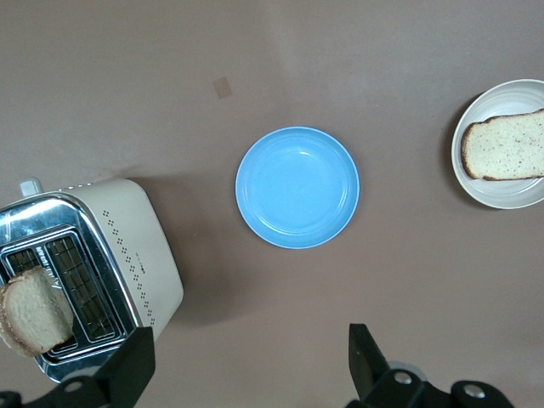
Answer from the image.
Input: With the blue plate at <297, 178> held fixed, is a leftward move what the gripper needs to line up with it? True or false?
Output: False
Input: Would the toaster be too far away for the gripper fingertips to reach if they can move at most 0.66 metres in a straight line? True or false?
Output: False
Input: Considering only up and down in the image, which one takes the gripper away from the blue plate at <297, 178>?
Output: Down
